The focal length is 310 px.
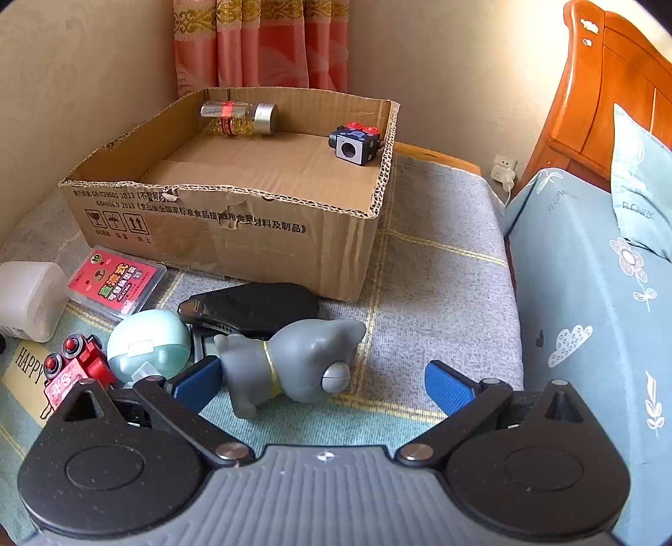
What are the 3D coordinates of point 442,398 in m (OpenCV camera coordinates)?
(0.045, 0.043, 0.108)

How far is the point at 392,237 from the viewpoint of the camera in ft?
0.863

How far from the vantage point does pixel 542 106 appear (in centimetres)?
70.9

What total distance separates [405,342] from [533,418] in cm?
13.9

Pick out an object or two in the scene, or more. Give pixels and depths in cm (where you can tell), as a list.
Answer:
- black cube toy (357,145): 29.1 cm
- red card pack (116,282): 20.1 cm
- cardboard box (235,227): 17.6 cm
- glass bottle (240,118)
- grey cat figurine (294,361): 14.1 cm

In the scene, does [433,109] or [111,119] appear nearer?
[111,119]

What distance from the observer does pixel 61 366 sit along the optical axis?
138 mm

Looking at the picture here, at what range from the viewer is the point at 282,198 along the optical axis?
0.508ft

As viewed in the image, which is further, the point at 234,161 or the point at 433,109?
the point at 433,109

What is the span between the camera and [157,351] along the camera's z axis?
161 mm

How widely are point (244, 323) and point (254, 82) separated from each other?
1.725 feet

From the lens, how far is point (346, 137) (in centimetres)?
29.3

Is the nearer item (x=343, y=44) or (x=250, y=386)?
(x=250, y=386)

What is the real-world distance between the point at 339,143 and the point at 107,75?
0.400 meters

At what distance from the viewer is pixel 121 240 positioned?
0.690 feet

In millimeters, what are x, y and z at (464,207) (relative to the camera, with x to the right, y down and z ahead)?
(151, -85, 305)

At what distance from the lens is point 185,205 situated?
170 millimetres

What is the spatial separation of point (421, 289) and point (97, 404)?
0.706 ft
